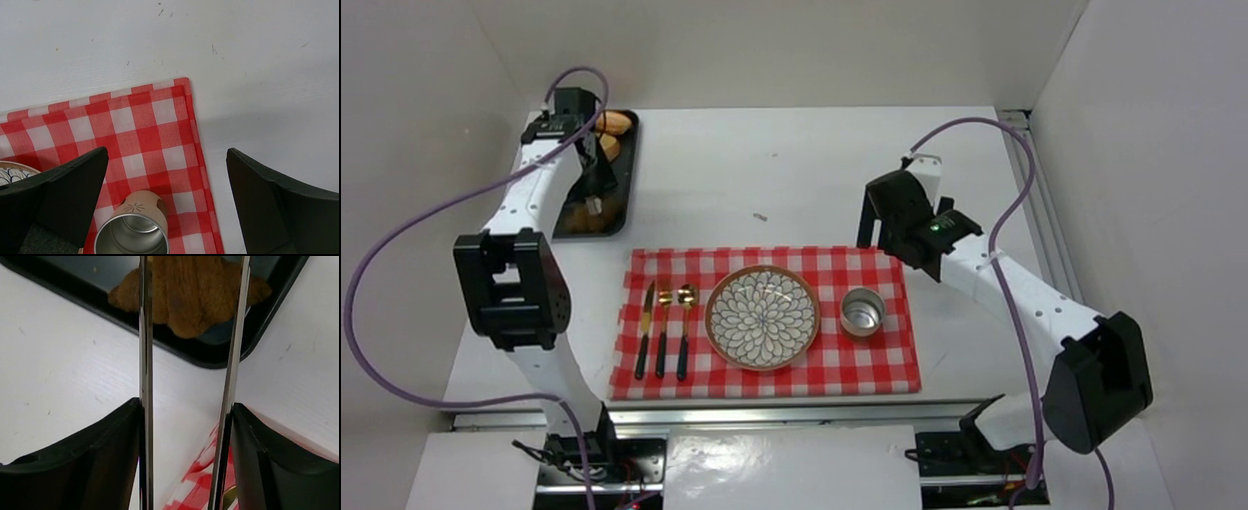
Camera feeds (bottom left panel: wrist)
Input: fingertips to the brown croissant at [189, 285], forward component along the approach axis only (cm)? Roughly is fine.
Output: 9 centimeters
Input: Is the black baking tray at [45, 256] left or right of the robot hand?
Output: Left
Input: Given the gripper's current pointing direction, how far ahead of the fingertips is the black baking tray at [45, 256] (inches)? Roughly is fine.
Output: 6 inches
